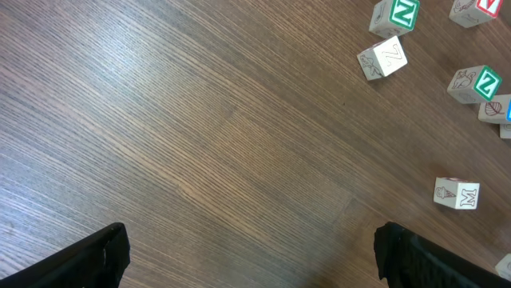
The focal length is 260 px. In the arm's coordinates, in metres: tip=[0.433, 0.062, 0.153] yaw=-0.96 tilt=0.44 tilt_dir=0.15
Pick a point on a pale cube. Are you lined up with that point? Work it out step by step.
Pale cube: pixel (457, 191)
Where the gripper would land: (220, 168)
Gap right in the picture: about 0.258 m
Gap up in the picture: about -0.028 m
Picture right, in the arm's axes = (cos(yaw), sin(yaw)) = (cos(-0.96), sin(-0.96)) = (0.574, -0.819)
Picture up, in the arm's axes = (-sin(yaw), cos(yaw)) = (0.819, 0.574)
Move = gap right * picture right + gap up * picture up = 0.258 * (0.574, -0.819) + (-0.028) * (0.819, 0.574) = (0.125, -0.227) m
Target = tip + move = (0.433, 0.062) + (0.125, -0.227) = (0.558, -0.165) m
Length of the move = sqrt(0.125^2 + (-0.227)^2) = 0.259 m
Lined up (within 0.02 m)? 0.259 >= 0.02, so no
